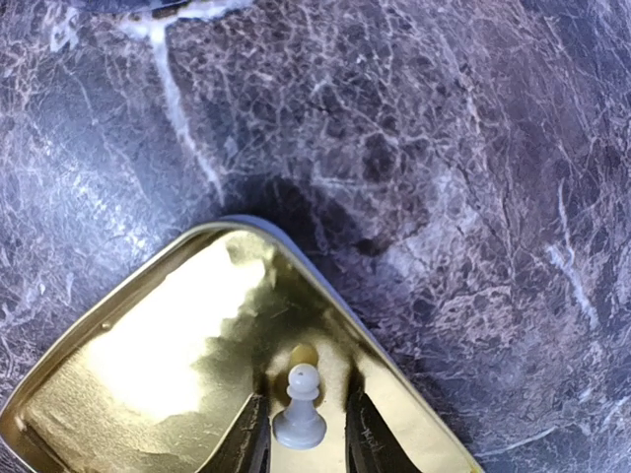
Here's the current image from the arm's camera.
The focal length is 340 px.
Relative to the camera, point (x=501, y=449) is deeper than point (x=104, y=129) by 0.036 metres.
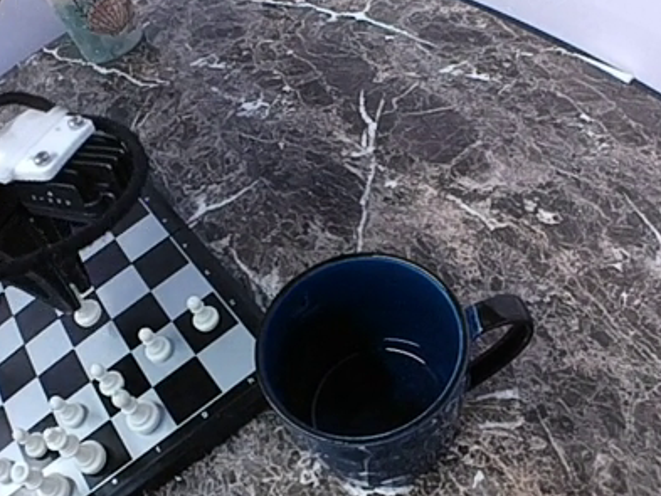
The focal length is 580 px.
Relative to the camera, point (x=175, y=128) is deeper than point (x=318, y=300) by 0.224 metres.
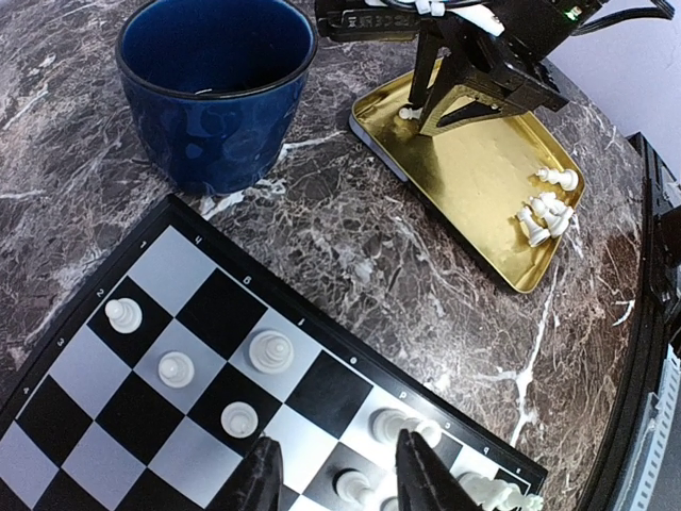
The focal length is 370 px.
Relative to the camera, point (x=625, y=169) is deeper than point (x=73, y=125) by 0.162 metres.
